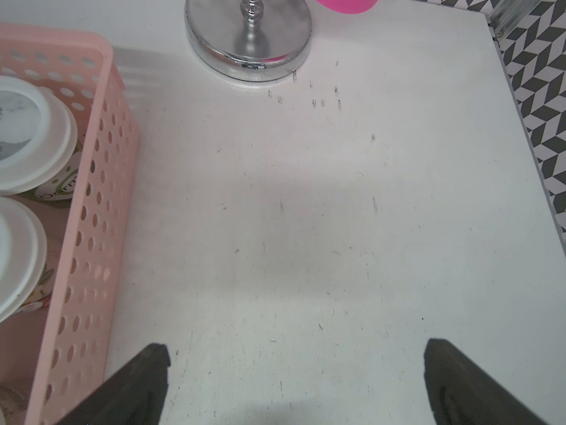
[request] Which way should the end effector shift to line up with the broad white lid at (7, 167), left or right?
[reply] Left.
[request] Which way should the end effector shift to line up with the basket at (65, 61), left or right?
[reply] Left.
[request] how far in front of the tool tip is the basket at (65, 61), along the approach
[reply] 14.3cm.
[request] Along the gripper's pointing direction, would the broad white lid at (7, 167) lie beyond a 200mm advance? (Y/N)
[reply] N.
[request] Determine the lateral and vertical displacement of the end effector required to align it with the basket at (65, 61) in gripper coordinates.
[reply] 15.6cm to the left / 8.6cm up.
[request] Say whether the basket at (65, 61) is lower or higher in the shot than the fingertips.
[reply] Higher.
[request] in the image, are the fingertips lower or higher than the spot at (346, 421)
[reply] Higher.
